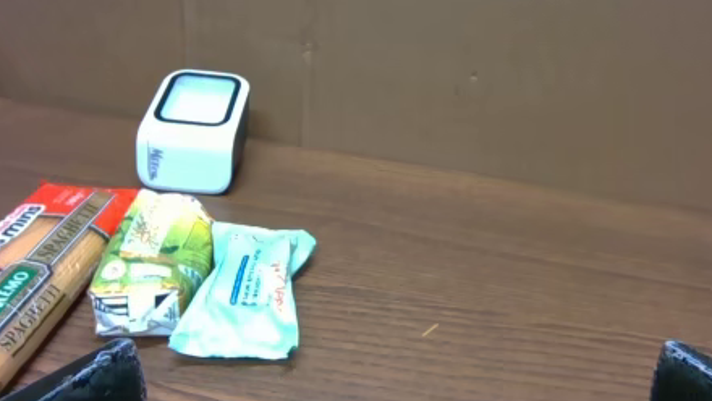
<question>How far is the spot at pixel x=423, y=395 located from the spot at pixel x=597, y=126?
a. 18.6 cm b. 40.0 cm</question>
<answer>b. 40.0 cm</answer>
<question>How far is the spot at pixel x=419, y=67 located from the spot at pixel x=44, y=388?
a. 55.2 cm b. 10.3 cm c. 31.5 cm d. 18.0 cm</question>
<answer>a. 55.2 cm</answer>
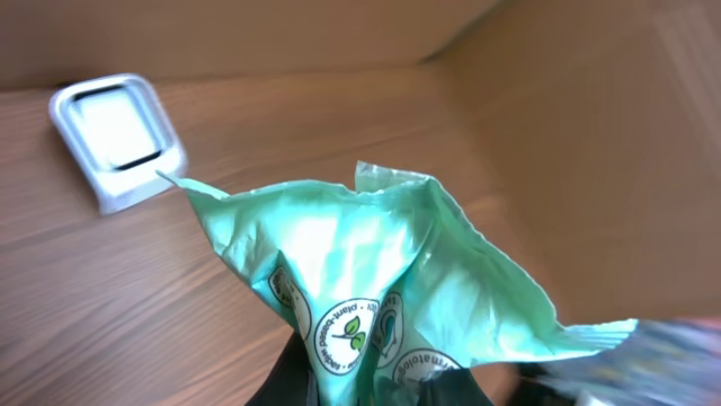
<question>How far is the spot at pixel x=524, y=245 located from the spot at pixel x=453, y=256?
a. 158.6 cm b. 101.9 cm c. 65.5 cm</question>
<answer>b. 101.9 cm</answer>
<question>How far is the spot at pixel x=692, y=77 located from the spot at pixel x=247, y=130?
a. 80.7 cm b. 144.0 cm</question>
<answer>a. 80.7 cm</answer>
